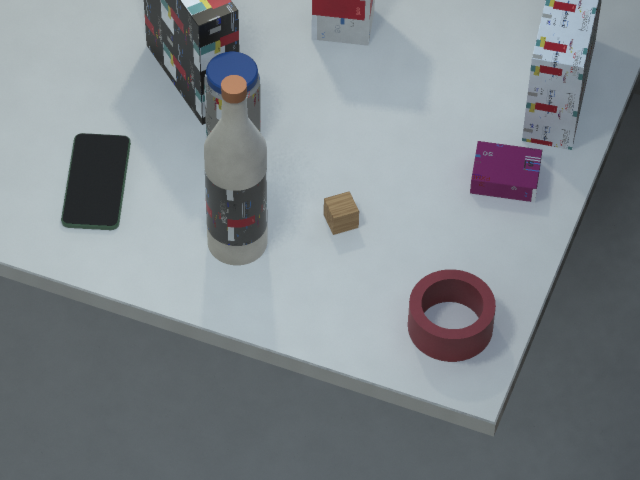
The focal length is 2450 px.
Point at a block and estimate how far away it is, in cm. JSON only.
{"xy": [341, 213], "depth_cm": 309.2}
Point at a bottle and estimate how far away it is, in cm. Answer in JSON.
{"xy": [236, 181], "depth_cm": 295.1}
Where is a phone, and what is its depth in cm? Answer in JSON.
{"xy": [96, 181], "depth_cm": 315.3}
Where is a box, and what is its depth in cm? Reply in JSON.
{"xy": [190, 41], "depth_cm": 312.6}
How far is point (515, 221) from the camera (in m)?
3.13
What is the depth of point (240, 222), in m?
3.02
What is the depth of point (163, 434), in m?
3.71
